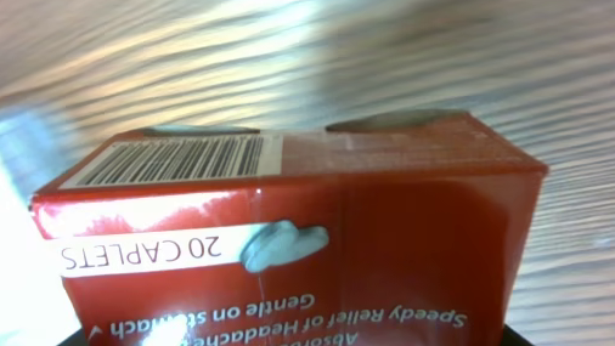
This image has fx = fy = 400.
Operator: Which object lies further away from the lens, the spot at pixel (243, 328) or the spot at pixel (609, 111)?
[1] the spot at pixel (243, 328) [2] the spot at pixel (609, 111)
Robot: 2
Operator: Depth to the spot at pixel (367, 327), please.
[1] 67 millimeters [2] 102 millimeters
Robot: 1
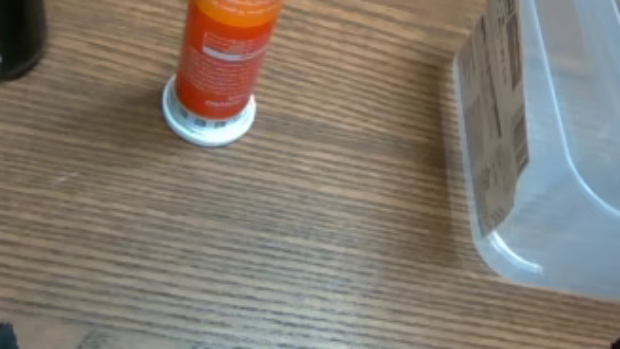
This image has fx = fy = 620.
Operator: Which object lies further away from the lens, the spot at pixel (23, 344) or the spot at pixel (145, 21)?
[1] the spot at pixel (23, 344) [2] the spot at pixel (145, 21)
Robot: 2
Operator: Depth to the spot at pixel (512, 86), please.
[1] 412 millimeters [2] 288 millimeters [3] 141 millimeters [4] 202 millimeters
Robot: 4
